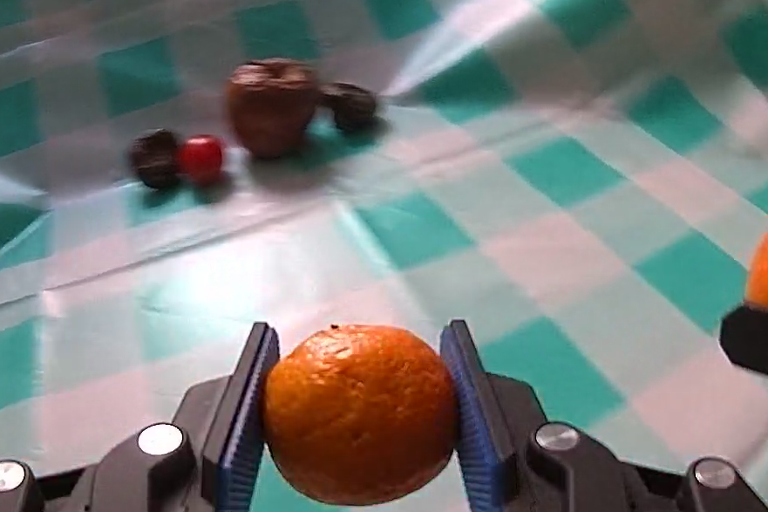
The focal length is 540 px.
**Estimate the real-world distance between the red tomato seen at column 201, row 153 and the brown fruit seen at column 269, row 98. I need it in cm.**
5.6

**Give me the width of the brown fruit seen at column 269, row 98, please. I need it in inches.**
2.3

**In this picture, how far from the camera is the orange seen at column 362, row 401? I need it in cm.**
8.9

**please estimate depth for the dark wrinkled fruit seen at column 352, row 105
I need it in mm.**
369

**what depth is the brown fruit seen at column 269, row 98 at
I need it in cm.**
33.0

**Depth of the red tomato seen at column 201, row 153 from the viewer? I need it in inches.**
12.9

